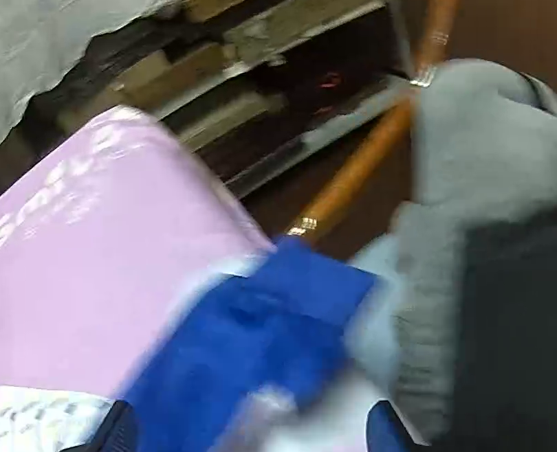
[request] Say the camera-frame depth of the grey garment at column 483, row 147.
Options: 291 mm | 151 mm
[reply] 291 mm
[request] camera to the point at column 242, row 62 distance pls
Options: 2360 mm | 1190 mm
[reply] 1190 mm
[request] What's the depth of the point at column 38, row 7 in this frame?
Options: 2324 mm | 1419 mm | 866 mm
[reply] 866 mm
